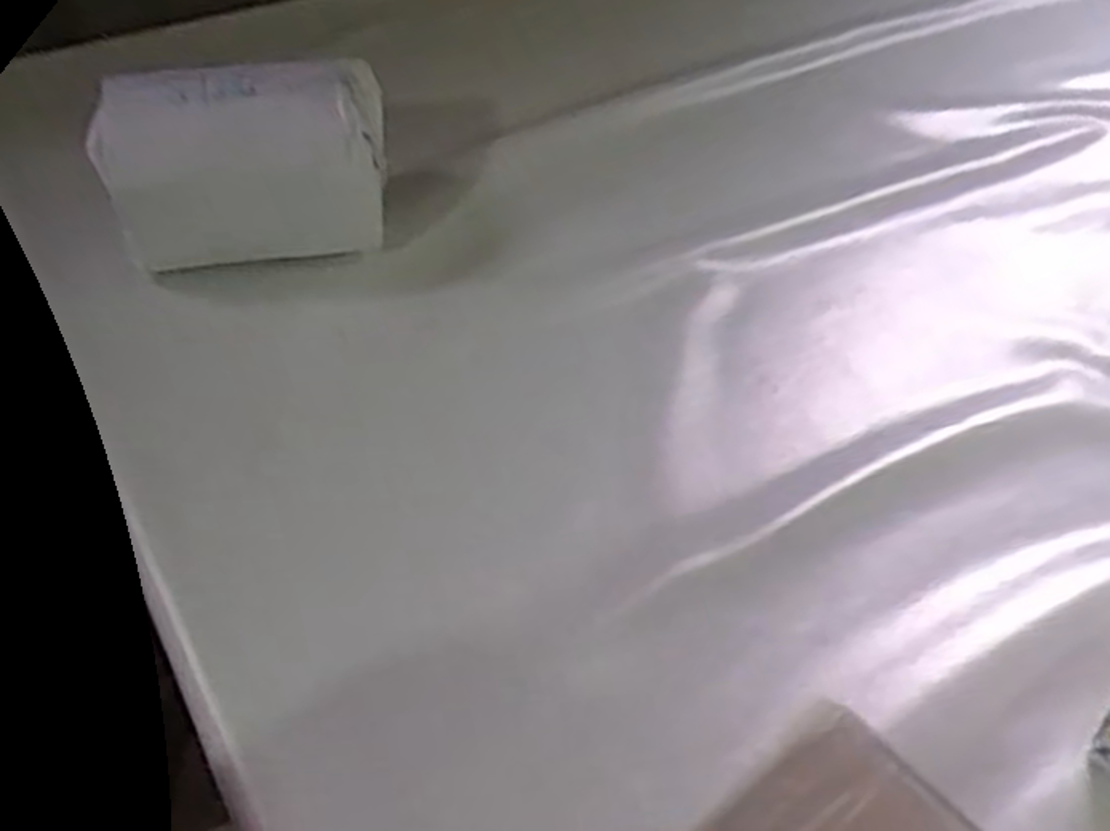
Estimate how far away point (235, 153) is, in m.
0.697
